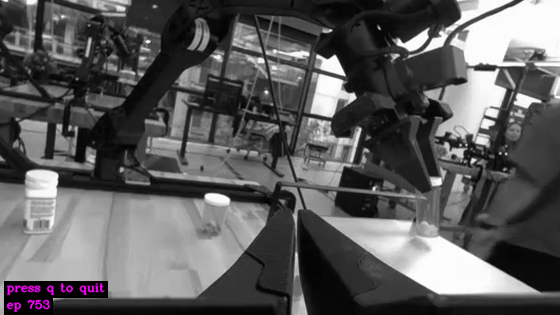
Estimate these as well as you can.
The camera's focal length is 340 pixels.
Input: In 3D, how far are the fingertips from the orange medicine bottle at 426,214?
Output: Around 289 mm
